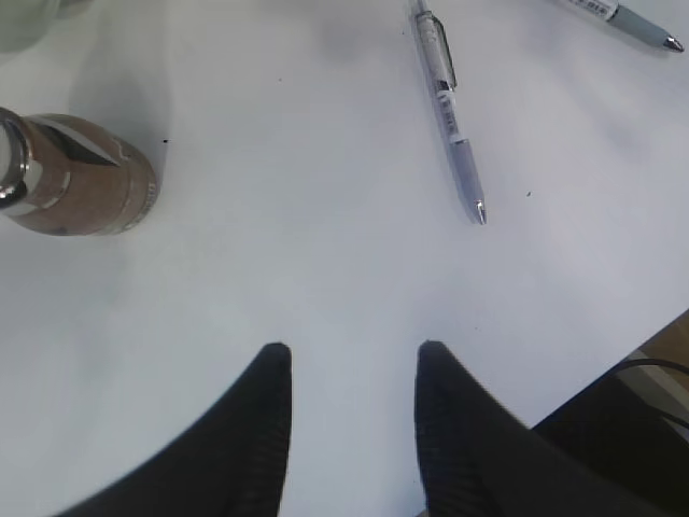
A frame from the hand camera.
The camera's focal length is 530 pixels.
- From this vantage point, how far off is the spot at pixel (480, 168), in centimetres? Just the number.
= 34.8
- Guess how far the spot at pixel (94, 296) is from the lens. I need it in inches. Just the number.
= 12.9
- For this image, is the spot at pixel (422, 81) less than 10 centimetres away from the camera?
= Nope
